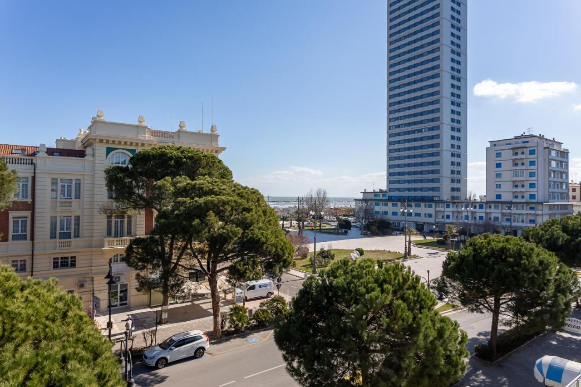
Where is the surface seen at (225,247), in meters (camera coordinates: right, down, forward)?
(-3.35, 2.78, 17.36)

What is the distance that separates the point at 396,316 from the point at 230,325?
1426cm

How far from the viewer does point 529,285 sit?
14305 mm

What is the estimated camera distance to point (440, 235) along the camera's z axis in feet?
232

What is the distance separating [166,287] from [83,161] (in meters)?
12.4

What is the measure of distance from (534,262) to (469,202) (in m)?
57.9

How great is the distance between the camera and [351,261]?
1057 centimetres

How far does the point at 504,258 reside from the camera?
15266 millimetres

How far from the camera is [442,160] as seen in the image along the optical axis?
79375 millimetres

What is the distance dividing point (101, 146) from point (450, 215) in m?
67.8

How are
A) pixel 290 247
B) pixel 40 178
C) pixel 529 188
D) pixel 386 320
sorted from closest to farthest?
1. pixel 386 320
2. pixel 290 247
3. pixel 40 178
4. pixel 529 188

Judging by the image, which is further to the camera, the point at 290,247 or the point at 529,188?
the point at 529,188

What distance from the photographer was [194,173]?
22.6m

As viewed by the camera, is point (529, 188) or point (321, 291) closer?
point (321, 291)

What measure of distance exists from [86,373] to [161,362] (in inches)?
502

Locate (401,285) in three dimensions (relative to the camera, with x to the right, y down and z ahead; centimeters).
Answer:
(303, 252, 926)

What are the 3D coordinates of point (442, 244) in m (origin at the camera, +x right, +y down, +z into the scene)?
(25.63, 8.56, 56.78)

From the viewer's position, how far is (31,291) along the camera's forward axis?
5.76m

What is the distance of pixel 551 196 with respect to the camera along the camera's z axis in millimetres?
63531

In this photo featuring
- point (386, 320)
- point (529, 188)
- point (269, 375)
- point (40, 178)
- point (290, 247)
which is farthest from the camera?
point (529, 188)

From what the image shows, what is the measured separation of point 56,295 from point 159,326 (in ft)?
57.4

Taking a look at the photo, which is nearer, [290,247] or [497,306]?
[497,306]

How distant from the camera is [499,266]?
14719mm
